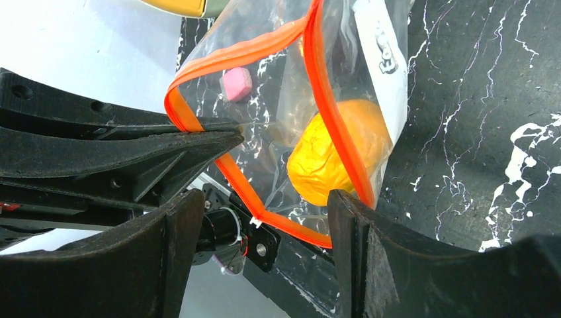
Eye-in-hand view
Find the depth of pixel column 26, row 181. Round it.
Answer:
about 13 cm
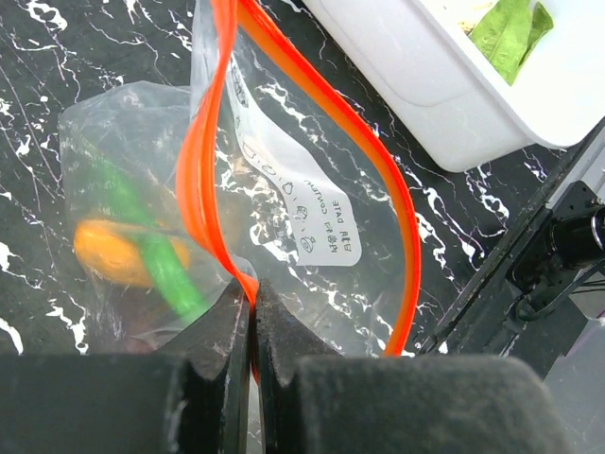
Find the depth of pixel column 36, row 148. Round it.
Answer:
about 35 cm
